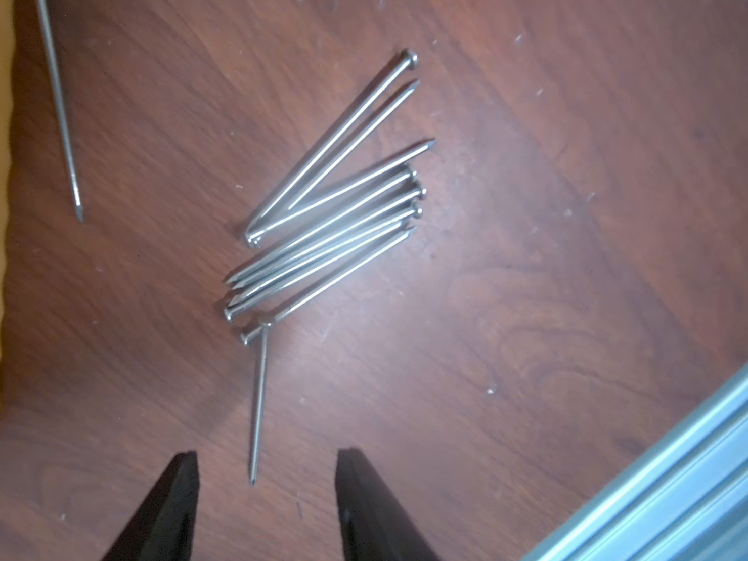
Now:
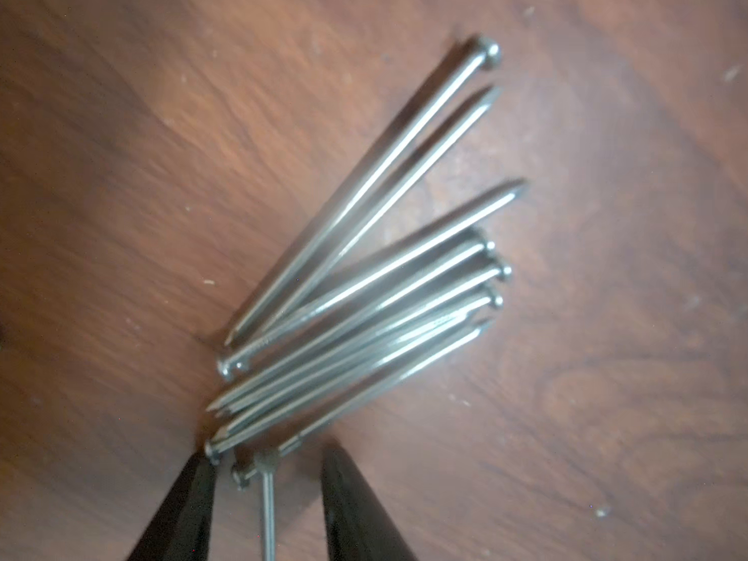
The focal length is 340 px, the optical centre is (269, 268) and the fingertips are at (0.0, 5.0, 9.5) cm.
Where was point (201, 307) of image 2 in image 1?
[231, 204]
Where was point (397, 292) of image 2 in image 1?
[358, 202]
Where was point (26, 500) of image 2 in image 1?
[72, 360]
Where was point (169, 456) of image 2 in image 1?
[193, 326]
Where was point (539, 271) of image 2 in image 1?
[444, 200]
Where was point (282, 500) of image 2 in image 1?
[271, 367]
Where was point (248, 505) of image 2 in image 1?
[247, 373]
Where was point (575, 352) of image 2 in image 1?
[467, 259]
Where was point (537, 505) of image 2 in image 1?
[448, 382]
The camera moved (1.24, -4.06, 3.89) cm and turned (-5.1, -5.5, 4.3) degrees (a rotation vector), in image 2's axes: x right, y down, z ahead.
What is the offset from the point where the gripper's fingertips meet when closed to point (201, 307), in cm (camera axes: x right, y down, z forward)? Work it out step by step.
Match in image 1: (231, 204)
Lens distortion: small
Corrected for the turn = (231, 204) rotated by (5.1, 5.5, -4.3) degrees = (257, 174)
Shift in y = 174 − 307 = -133 px
Pixels from centre = 174 − 268 = -94 px
Depth = (focal length × move down − pixels from centre × move ahead) / shift = (340 × (-4.06) − (-94) × 3.89) / (-133) = (-1380.4 − (-365.66)) / (-133) = -1014.74 / (-133) = 7.6 cm
Right of the camera = (x − centre x) × depth / focal length = (201 − 269) × 7.6 / 340 = -1.5 cm
Down from the camera = (y − centre y) × depth / focal length = (307 − 268) × 7.6 / 340 = 0.9 cm
Offset = (right, down, depth) − fingertips = (-1.5, 0.9, 7.6) − (0.0, 5.0, 9.5) = (-1.5, -4.1, -1.9) cm
Between the fingers? no
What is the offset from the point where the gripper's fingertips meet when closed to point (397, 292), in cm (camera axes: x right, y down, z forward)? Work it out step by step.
Match in image 1: (358, 202)
Lens distortion: small
Corrected for the turn = (358, 202) rotated by (5.1, 5.5, -4.3) degrees = (390, 159)
Shift in y = 159 − 292 = -133 px
Pixels from centre = 159 − 268 = -109 px
Depth = (focal length × move down − pixels from centre × move ahead) / shift = (340 × (-4.06) − (-109) × 3.89) / (-133) = (-1380.4 − (-424.01)) / (-133) = -956.39 / (-133) = 7.2 cm
Right of the camera = (x − centre x) × depth / focal length = (397 − 269) × 7.2 / 340 = 2.7 cm
Down from the camera = (y − centre y) × depth / focal length = (292 − 268) × 7.2 / 340 = 0.5 cm
Offset = (right, down, depth) − fingertips = (2.7, 0.5, 7.2) − (0.0, 5.0, 9.5) = (2.7, -4.5, -2.3) cm
Between the fingers? no
